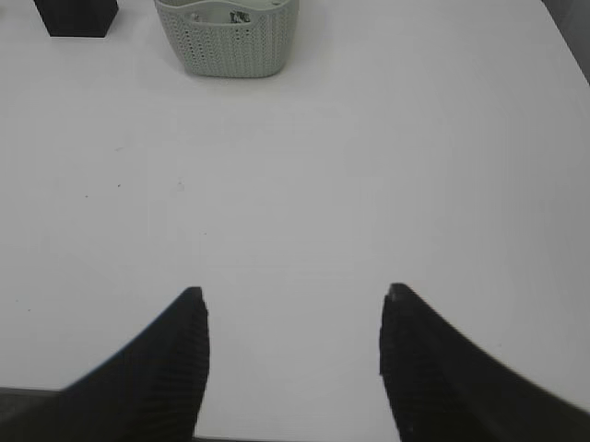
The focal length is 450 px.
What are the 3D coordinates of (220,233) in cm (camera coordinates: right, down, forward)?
(-6.8, 2.6, 40.1)

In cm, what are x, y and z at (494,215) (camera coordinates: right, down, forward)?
(18.0, 1.1, 41.4)

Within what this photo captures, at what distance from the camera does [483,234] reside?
401 mm

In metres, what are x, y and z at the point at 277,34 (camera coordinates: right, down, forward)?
(-0.020, -0.180, 0.483)

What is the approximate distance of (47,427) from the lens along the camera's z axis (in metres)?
0.063

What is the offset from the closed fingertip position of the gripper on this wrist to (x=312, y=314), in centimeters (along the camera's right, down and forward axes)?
(1.4, 6.2, 23.5)

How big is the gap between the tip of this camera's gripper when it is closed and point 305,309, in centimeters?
24.4

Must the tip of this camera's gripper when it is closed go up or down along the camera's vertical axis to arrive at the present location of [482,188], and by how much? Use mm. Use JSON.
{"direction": "up", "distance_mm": 40}

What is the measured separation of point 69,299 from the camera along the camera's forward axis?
0.363 m

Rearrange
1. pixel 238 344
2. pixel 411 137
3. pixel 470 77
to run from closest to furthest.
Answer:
pixel 238 344, pixel 411 137, pixel 470 77

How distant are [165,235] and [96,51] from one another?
305mm

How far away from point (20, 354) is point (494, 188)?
0.423 metres

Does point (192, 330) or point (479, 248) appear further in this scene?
point (479, 248)

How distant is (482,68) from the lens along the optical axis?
544 mm

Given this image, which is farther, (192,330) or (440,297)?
(440,297)

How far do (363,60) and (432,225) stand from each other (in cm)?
25.0

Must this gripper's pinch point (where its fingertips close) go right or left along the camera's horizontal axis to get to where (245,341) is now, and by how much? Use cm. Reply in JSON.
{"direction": "left", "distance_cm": 3.8}

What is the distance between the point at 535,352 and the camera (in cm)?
33.9

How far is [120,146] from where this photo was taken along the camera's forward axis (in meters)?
0.465

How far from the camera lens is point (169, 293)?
0.366 m

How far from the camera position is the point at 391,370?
0.358ft

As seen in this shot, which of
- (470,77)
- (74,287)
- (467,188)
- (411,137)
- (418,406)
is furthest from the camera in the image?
(470,77)

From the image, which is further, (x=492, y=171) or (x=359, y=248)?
(x=492, y=171)

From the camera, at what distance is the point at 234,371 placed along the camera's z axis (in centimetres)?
32.9

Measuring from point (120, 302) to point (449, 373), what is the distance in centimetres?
33.3

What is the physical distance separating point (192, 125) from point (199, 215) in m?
0.121

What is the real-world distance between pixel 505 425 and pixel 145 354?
0.061 m
